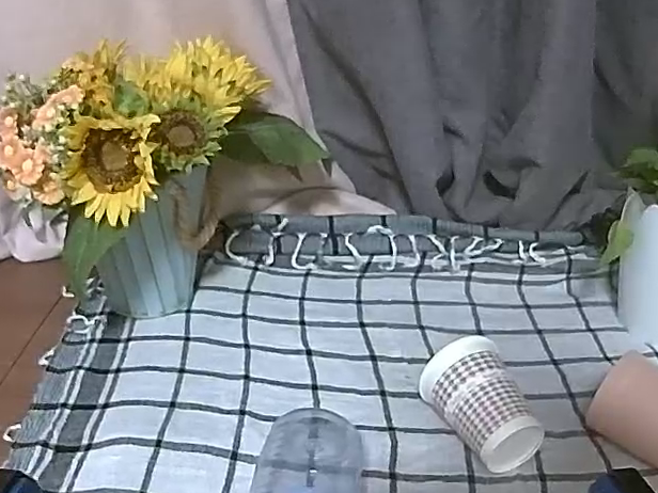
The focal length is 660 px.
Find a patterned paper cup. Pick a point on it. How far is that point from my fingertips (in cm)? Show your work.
Where the fingertips would meet: pixel (313, 458), depth: about 13.1 cm
Patterned paper cup: pixel (468, 384), depth: about 48.1 cm
Ahead = object depth - fingertip depth = 48.1 - 13.1 = 35.0 cm
Right of the fingertips: about 11.5 cm
Down from the fingertips: about 3.8 cm
Total distance = sqrt(ahead^2 + right^2 + down^2) = sqrt(35.0^2 + 11.5^2 + 3.8^2) = 37.0 cm
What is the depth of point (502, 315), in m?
0.673
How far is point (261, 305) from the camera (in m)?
0.690
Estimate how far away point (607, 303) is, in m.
0.694
